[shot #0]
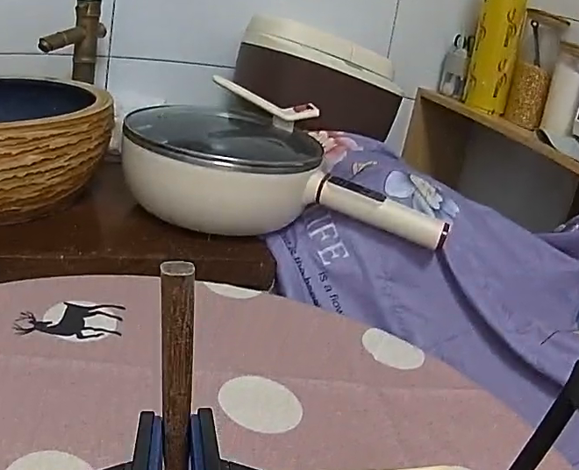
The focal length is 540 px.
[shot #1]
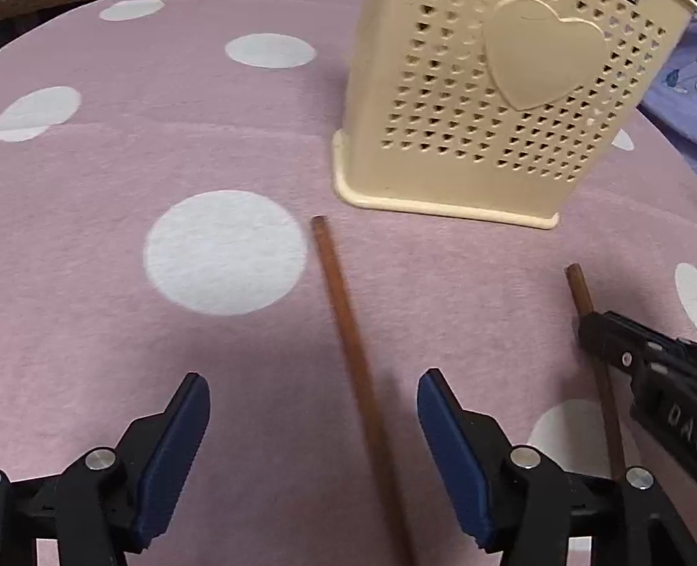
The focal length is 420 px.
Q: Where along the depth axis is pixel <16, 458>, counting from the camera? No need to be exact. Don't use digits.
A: Ten centimetres
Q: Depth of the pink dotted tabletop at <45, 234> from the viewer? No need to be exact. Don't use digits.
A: Sixteen centimetres
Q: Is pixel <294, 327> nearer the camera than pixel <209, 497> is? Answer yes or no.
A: No
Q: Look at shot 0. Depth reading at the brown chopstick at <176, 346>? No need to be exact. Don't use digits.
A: Eleven centimetres
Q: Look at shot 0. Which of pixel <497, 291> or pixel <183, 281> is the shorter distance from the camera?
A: Pixel <183, 281>
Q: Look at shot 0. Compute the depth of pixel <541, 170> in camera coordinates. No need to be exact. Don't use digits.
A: One hundred six centimetres
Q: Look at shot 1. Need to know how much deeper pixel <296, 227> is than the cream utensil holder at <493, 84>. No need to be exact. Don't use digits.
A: Four centimetres
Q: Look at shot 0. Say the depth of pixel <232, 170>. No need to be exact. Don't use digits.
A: Sixty-four centimetres
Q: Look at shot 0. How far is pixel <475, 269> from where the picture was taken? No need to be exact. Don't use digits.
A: Seventy-three centimetres
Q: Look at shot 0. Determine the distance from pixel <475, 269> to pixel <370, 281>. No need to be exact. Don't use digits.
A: Sixteen centimetres
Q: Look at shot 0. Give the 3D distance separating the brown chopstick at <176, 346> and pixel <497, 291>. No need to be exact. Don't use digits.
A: Sixty-nine centimetres
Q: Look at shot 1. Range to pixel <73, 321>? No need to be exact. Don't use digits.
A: Fourteen centimetres
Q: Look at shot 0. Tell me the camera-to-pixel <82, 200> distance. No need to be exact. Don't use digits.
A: Seventy-four centimetres
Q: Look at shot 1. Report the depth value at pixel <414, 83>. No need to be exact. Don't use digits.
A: Fifteen centimetres
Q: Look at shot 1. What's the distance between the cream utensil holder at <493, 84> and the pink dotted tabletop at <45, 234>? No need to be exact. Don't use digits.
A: Twenty-one centimetres
